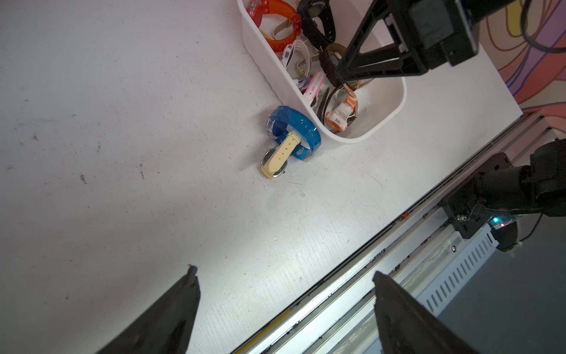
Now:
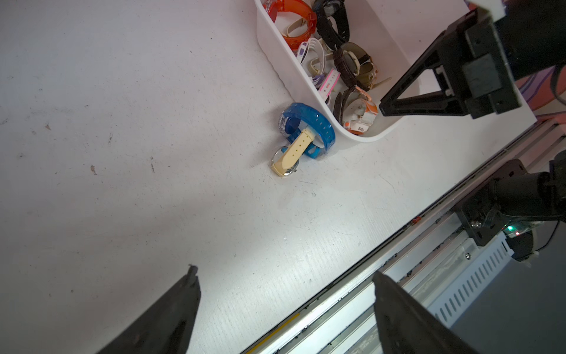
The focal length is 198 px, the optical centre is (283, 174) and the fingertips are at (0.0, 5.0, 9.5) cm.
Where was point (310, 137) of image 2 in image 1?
[296, 140]
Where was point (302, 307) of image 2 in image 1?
[294, 304]
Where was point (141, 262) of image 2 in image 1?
[134, 267]
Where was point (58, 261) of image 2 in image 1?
[52, 269]
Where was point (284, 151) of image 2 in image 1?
[272, 154]
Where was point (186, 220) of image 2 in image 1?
[177, 225]
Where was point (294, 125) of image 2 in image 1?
[282, 127]
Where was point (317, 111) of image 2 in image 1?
[303, 114]
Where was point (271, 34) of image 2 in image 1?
[256, 39]
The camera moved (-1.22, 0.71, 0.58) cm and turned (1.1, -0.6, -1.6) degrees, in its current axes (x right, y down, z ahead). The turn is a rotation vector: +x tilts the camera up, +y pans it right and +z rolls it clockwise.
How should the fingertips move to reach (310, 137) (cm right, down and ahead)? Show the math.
In image 1: (296, 140)
Lens distortion: small
Corrected for the turn = (296, 140) rotated by (-1.1, 0.6, 1.6) degrees = (299, 144)
Disparity in x = 299 − 310 = -11 px
Pixels from centre = 299 − 283 = 16 px
Depth = (focal length × move right − pixels from centre × move ahead) / disparity = (198 × (-1.22) − 16 × 0.58) / (-11) = (-241.56 − 9.28) / (-11) = -250.84 / (-11) = 22.8 cm
Right of the camera ≈ 3.1 cm
Down from the camera ≈ -4.0 cm
Offset = (right, down, depth) − fingertips = (3.1, -4.0, 22.8) − (0.0, 5.0, 9.5) = (3.1, -9.0, 13.3) cm
Between the fingers? no
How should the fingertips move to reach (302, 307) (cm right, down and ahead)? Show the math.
In image 1: (294, 304)
Lens distortion: small
Corrected for the turn = (294, 304) rotated by (-1.1, 0.6, 1.6) degrees = (292, 310)
Disparity in x = 292 − 302 = -10 px
Pixels from centre = 292 − 283 = 9 px
Depth = (focal length × move right − pixels from centre × move ahead) / disparity = (198 × (-1.22) − 9 × 0.58) / (-10) = (-241.56 − 5.22) / (-10) = -246.78 / (-10) = 24.7 cm
Right of the camera ≈ 2.4 cm
Down from the camera ≈ 15.6 cm
Offset = (right, down, depth) − fingertips = (2.4, 15.6, 24.7) − (0.0, 5.0, 9.5) = (2.4, 10.6, 15.2) cm
Between the fingers? no
